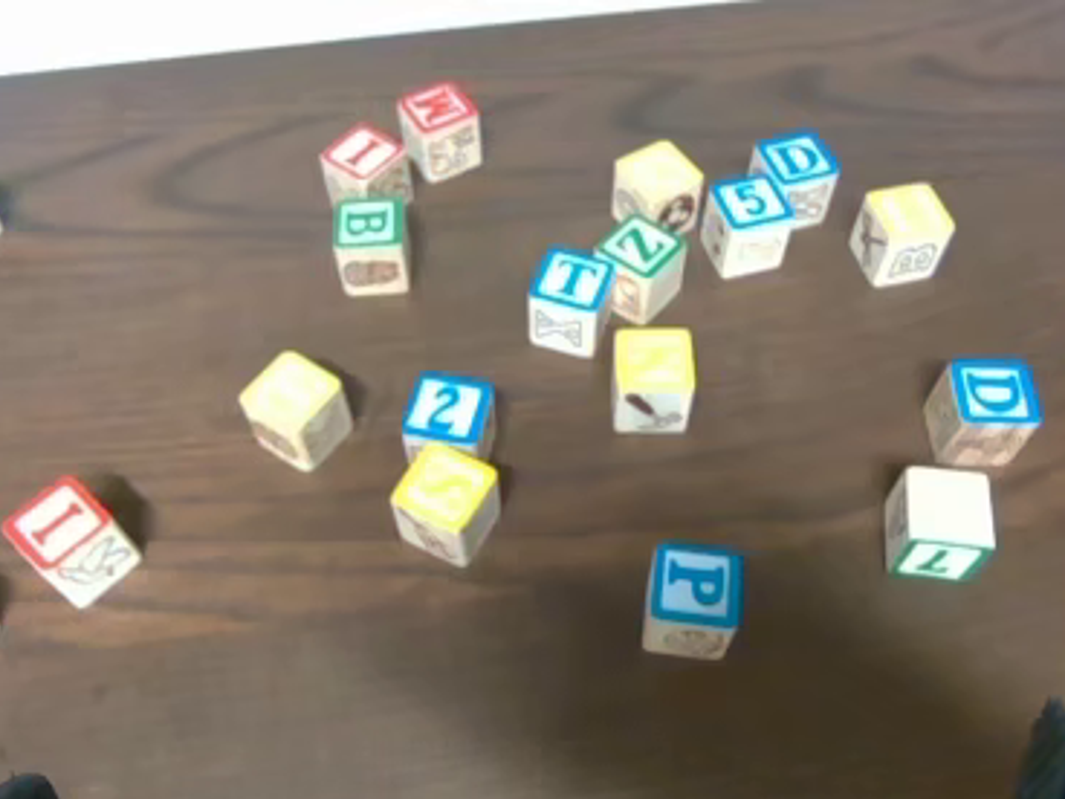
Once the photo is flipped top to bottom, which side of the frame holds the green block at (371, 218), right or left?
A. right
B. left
B. left

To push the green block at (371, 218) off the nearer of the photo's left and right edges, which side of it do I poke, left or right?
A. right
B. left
A. right

